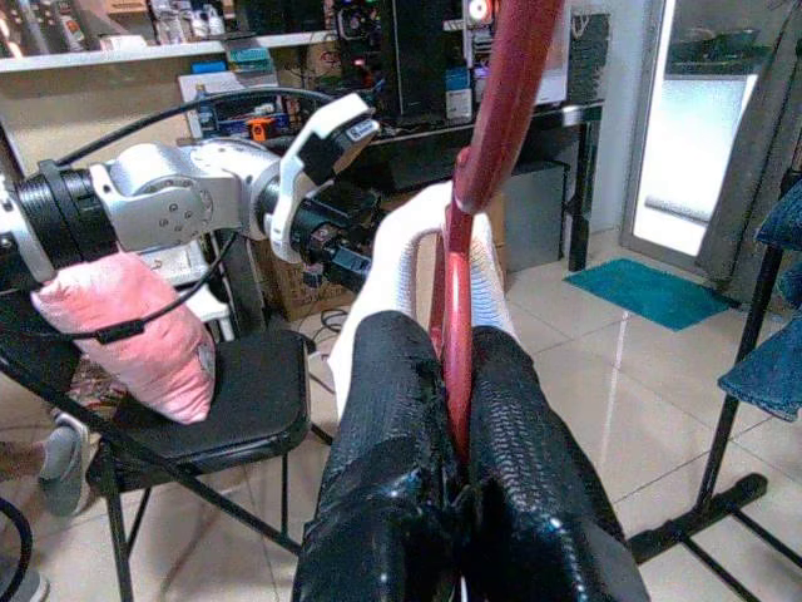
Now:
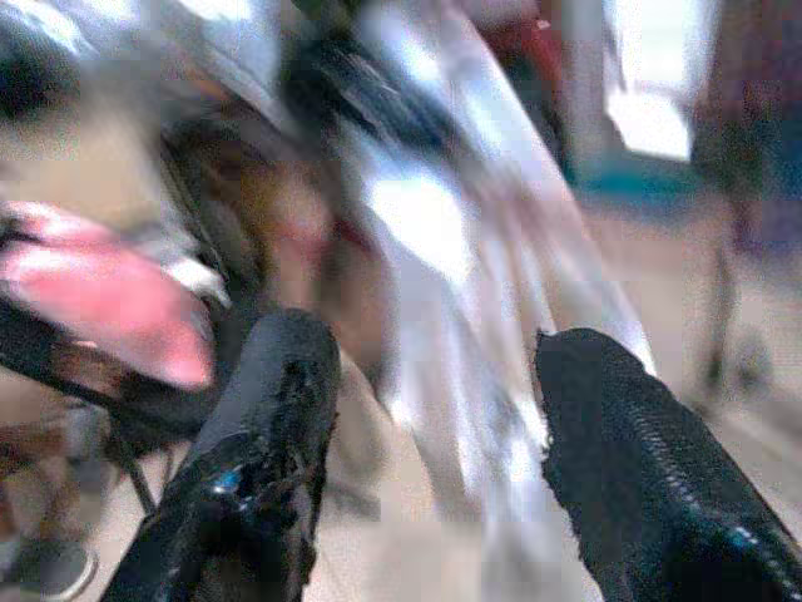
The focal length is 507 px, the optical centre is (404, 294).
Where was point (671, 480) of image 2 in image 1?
on the gripper
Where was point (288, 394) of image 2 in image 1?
on the gripper
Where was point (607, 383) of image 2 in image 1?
on the gripper
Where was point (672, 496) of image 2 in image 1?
on the gripper
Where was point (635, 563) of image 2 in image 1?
on the gripper
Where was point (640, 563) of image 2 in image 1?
on the gripper
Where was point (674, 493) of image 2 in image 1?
on the gripper
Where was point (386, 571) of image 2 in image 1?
out of view
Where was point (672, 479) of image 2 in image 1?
on the gripper
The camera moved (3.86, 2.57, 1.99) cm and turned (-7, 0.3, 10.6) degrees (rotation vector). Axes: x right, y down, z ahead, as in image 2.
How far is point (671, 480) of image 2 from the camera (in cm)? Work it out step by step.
In image 1: it moves with the camera, so can't triangulate
Estimated depth ≈ 6.0 cm
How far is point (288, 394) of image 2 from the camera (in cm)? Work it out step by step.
In image 1: it moves with the camera, so can't triangulate
Estimated depth ≈ 7.2 cm
